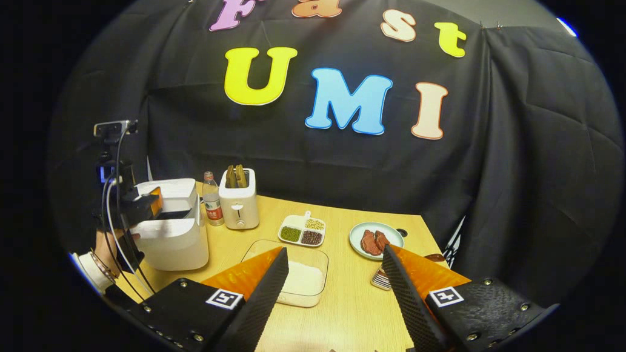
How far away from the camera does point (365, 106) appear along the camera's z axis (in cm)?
74.3

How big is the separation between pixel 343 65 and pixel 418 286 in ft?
2.757

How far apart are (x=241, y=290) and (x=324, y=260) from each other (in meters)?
0.508

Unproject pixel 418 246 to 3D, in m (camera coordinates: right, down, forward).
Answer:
(0.376, 0.301, 0.598)

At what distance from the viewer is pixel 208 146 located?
2.684 ft

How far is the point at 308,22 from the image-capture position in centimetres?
59.6

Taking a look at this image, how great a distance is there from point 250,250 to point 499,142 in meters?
1.119

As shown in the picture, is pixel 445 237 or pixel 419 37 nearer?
pixel 419 37

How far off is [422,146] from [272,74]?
0.753m

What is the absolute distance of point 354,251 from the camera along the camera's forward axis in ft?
1.912

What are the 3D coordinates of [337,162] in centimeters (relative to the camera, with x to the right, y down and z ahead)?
(10.7, -6.5, 84.3)

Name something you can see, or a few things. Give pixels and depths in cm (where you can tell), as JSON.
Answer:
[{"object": "rice tray", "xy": [299, 276], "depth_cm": 45.9}, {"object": "chopstick holder", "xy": [382, 276]}]

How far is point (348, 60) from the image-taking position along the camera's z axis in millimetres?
669

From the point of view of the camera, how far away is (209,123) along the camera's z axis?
0.776 metres

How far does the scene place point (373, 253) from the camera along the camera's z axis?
551 mm

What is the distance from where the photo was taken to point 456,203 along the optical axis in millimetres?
787

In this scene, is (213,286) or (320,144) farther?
(320,144)

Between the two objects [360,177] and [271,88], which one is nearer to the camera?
[271,88]
